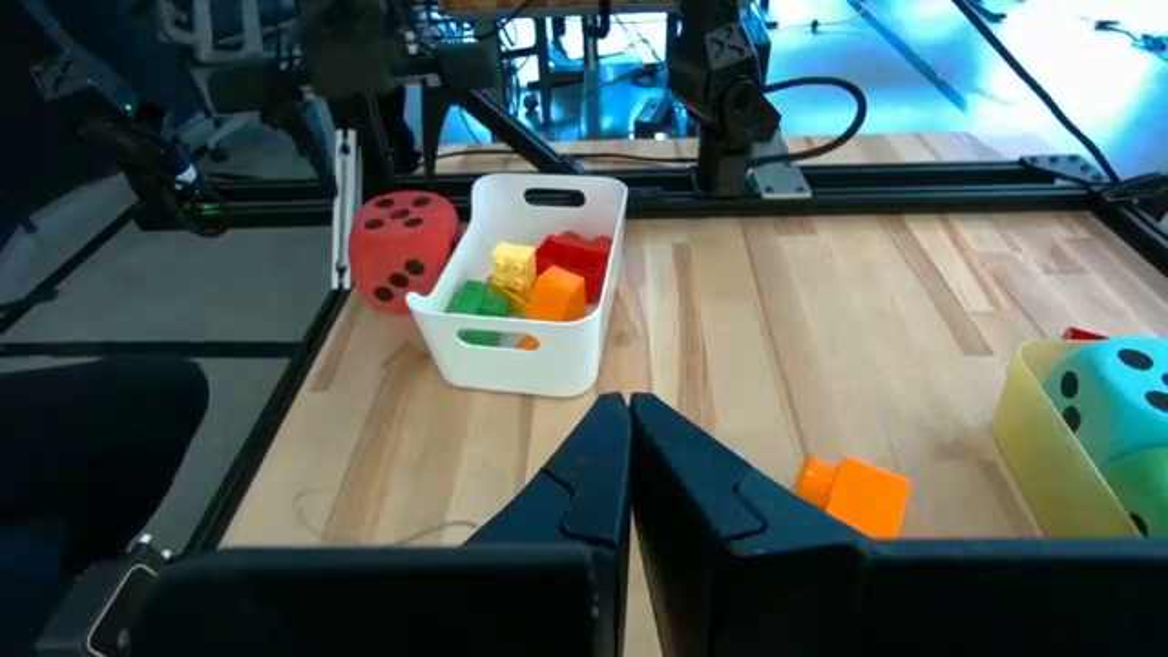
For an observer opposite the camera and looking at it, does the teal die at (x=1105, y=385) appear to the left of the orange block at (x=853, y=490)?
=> Yes
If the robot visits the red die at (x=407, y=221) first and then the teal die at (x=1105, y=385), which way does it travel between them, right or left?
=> Right
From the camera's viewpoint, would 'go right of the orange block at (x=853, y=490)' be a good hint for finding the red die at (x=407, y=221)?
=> No
